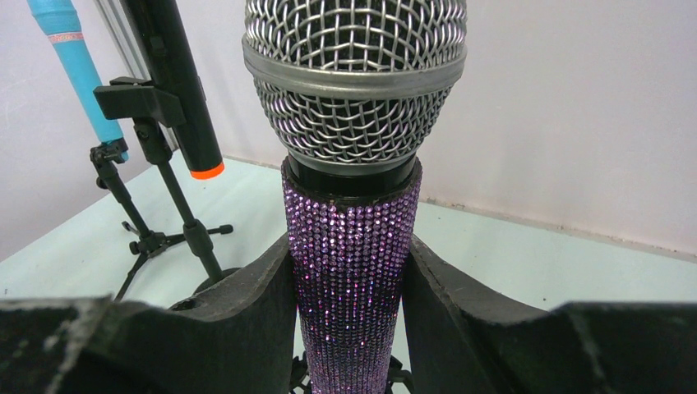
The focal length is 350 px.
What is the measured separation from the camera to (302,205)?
0.090 m

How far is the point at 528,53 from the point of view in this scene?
438 mm

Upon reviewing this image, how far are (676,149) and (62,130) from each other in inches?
39.64

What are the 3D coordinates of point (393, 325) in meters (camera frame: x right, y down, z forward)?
(0.015, 0.047, 0.130)

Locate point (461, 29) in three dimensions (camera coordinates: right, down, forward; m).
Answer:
(0.022, -0.034, 0.071)

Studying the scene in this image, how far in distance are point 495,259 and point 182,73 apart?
450 millimetres

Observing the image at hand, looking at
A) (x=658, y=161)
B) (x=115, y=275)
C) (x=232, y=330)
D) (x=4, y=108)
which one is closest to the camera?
(x=232, y=330)

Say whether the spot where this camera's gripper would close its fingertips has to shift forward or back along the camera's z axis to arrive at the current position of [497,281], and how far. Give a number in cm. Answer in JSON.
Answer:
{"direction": "forward", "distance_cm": 32.7}

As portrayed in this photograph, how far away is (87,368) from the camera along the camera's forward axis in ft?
0.110

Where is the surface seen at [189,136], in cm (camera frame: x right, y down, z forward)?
(-14.3, -5.5, 31.0)

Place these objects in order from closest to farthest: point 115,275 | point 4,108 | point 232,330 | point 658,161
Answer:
point 232,330 < point 658,161 < point 115,275 < point 4,108

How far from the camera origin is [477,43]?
17.98 inches

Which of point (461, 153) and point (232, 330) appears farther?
point (461, 153)

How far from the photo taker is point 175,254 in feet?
1.884

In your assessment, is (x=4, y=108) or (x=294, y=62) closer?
(x=294, y=62)

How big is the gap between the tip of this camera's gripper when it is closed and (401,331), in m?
0.323

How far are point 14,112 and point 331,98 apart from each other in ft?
2.709

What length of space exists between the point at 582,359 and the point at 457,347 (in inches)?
1.32

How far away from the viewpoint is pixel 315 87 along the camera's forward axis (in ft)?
0.216

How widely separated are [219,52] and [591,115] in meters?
0.616

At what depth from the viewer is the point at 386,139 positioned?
7.4 cm

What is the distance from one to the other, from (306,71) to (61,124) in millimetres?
846

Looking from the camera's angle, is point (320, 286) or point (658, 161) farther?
point (658, 161)

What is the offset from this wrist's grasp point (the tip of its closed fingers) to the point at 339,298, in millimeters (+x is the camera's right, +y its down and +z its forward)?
(-3, 13, -43)

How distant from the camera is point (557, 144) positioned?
0.486 meters

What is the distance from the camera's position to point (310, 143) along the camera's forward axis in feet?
0.250

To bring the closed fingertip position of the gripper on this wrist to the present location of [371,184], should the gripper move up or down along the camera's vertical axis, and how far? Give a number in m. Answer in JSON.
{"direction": "up", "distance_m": 0.020}
